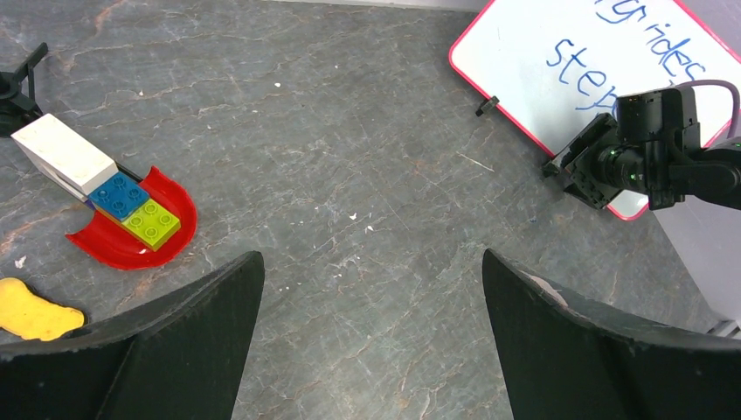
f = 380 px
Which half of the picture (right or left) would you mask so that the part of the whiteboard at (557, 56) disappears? Right
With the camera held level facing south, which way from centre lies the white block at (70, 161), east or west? East
